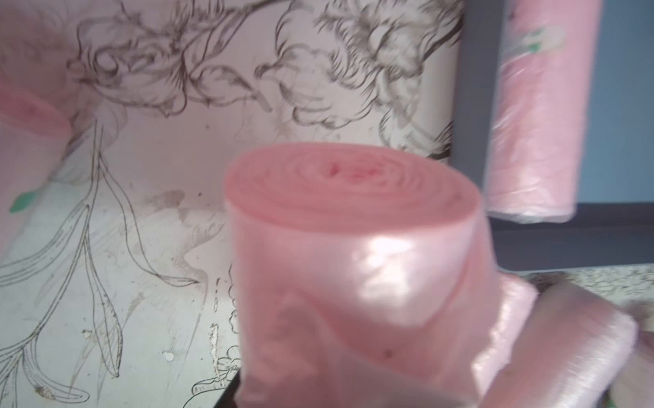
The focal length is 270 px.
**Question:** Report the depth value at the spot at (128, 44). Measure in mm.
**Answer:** 133 millimetres

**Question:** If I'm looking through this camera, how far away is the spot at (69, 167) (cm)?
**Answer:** 13.8 centimetres

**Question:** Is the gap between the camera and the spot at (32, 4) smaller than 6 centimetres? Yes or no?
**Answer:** no

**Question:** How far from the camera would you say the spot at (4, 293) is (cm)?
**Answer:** 14.2 centimetres

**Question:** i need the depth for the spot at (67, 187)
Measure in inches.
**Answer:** 5.5 inches

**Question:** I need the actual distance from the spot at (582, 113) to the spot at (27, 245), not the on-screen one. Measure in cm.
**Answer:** 27.8 centimetres

